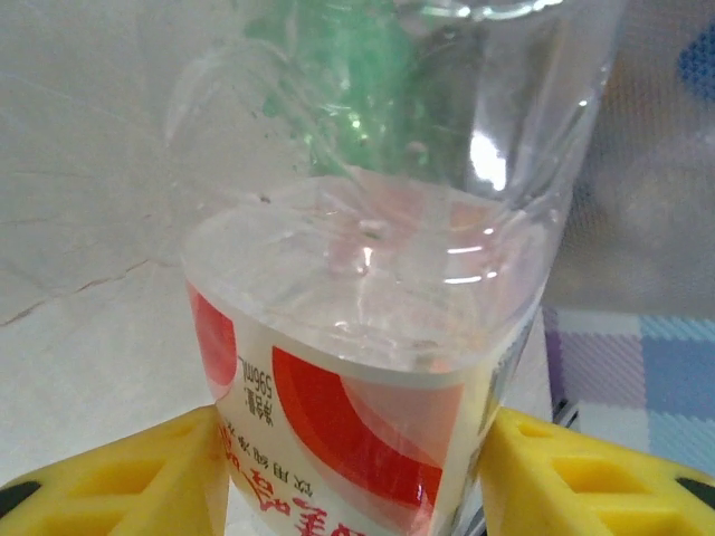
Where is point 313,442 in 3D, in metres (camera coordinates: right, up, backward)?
(-0.006, -0.026, -0.065)

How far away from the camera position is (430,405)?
0.062 metres

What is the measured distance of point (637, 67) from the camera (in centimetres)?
18.5

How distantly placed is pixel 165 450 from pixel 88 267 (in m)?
0.116

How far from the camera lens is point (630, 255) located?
0.211m

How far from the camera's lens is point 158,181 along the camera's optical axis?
0.595 feet

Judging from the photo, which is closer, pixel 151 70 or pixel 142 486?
pixel 142 486

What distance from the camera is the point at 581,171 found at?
209 millimetres

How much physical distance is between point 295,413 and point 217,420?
28 millimetres

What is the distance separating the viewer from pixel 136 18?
0.579 feet

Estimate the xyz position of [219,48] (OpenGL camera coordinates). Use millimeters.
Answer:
(-62, 104, -205)

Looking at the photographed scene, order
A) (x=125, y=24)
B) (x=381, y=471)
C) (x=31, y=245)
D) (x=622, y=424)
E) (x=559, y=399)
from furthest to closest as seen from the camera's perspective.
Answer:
(x=559, y=399) → (x=622, y=424) → (x=125, y=24) → (x=31, y=245) → (x=381, y=471)

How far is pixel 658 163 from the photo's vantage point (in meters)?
0.182

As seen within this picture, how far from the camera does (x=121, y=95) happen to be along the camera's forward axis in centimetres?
17.2

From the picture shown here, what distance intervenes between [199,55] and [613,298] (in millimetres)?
250

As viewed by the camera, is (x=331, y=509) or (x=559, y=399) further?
(x=559, y=399)

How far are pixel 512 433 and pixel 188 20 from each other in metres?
0.208

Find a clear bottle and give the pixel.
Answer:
[369,336]
